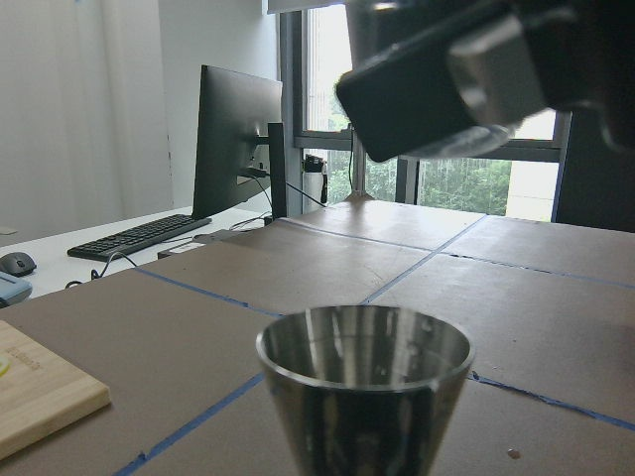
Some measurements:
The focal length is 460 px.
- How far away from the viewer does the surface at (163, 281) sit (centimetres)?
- 74.1 centimetres
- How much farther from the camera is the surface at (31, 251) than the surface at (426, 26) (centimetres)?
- 111.3 centimetres
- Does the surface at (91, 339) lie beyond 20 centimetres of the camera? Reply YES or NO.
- YES
